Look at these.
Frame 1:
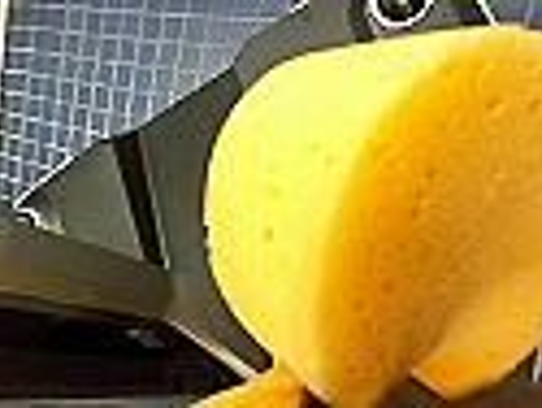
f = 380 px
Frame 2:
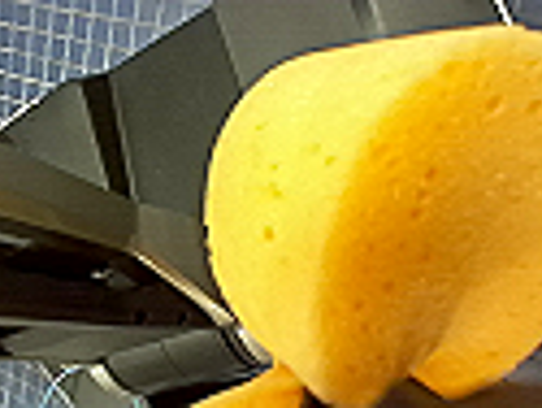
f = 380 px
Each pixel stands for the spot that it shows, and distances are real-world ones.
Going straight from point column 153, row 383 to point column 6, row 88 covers 34in.
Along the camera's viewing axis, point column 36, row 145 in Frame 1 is 37in out.
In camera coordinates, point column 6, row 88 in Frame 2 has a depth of 35in.
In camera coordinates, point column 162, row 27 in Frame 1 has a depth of 30in.
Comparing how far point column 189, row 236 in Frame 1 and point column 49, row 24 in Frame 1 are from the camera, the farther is point column 49, row 24 in Frame 1.
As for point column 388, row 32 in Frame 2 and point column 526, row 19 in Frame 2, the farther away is point column 526, row 19 in Frame 2.
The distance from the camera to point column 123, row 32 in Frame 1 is 32in.
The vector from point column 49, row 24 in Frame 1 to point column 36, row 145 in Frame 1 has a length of 11in.
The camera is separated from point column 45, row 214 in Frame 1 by 21in.
